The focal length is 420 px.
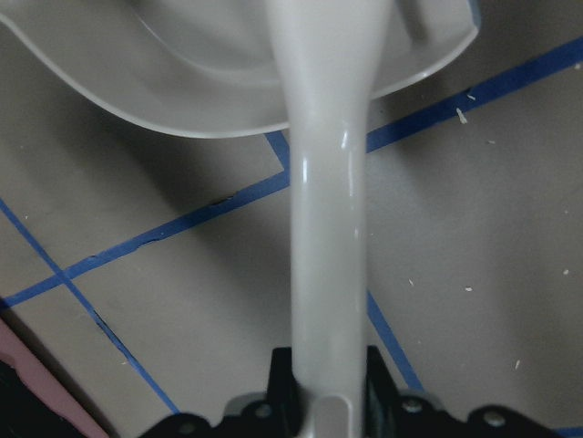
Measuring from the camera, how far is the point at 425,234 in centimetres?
23.8

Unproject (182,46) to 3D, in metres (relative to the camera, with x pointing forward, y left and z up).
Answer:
(0.221, 0.058, 0.091)

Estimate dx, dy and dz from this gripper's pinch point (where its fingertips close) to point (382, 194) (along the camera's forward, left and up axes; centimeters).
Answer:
(7.3, -3.7, 7.2)

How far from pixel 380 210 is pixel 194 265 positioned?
142 millimetres

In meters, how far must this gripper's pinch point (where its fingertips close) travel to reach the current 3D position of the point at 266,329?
0.16

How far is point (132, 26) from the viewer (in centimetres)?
21.7

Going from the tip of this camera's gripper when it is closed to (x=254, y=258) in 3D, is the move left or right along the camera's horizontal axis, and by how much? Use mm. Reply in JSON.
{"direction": "left", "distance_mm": 38}

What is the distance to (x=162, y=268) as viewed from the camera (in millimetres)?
315

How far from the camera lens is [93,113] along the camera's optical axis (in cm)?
26.3

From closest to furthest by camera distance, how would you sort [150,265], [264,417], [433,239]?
[264,417], [433,239], [150,265]

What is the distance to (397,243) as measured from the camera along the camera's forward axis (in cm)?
24.6

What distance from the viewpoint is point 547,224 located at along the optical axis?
8.47 inches

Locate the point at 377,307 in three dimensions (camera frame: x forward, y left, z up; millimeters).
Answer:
(274, -55, -56)

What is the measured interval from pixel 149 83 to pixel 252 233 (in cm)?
10.9

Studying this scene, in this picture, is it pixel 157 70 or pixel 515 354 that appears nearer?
pixel 157 70

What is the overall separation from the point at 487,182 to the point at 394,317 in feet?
0.35

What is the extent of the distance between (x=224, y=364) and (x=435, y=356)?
0.558 ft

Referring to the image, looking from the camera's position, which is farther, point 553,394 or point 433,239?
point 553,394

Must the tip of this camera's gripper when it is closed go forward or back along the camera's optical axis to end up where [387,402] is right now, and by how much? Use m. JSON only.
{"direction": "back", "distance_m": 0.041}

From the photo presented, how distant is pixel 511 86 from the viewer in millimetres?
189

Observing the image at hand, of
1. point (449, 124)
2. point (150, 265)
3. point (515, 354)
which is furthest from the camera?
point (150, 265)

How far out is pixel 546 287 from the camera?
23.3 centimetres

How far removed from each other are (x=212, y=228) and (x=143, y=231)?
0.06m

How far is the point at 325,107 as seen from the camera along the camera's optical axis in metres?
0.12

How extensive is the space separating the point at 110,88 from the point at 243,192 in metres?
0.10

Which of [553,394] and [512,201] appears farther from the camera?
[553,394]

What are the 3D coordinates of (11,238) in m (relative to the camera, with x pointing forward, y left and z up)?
(0.350, 0.234, -0.015)
